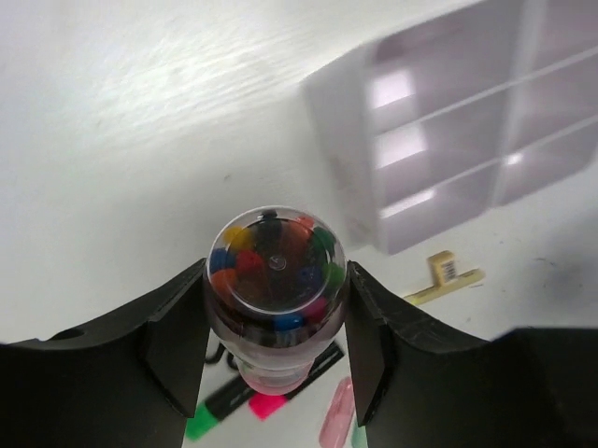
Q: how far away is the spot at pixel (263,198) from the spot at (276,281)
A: roughly 20.7 centimeters
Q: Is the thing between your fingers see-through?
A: Yes, it is see-through.
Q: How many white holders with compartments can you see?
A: There is one white holder with compartments.
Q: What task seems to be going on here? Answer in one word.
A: Tidying
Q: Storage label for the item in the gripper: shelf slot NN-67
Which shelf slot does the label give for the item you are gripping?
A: Slot NN-67
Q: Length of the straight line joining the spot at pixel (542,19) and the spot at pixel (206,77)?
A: roughly 25.2 centimeters
